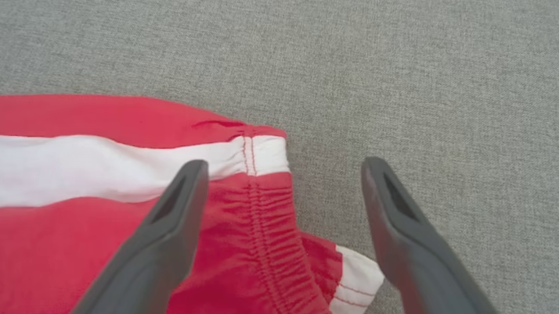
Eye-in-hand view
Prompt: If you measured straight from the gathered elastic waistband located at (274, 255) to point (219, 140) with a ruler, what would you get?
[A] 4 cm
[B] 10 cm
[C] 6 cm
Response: C

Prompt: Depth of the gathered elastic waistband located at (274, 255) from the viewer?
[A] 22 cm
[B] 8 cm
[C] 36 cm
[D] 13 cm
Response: D

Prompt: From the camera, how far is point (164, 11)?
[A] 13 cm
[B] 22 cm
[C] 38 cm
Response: B

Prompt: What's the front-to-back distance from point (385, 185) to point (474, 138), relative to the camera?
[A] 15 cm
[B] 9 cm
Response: B

